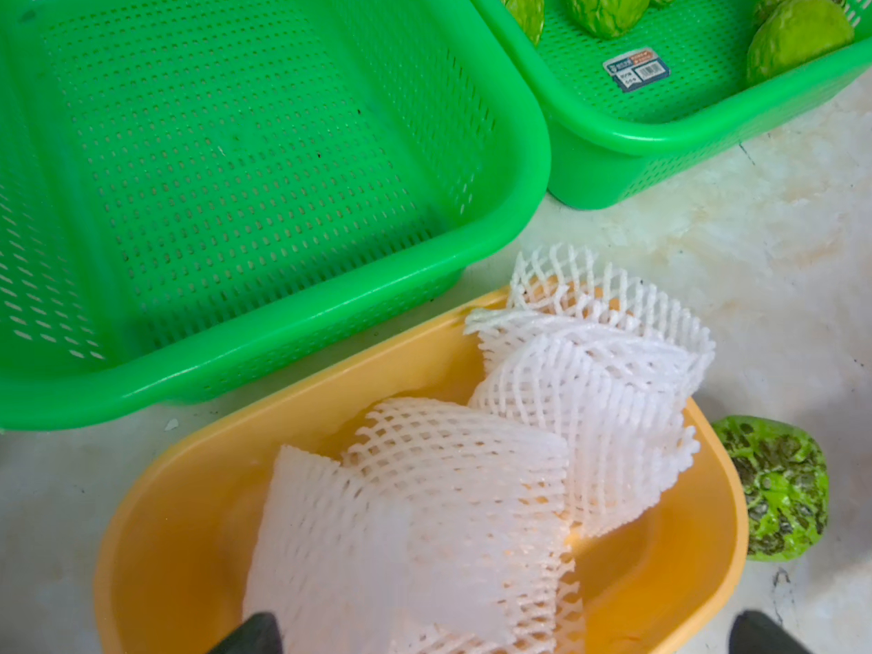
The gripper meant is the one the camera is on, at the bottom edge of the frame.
| fingertips → the yellow tray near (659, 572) (cm) | 16.7 |
| lateral correction for the green basket near (160, 176) | left |
| depth reading for the green basket near (160, 176) (cm) | 28.8 |
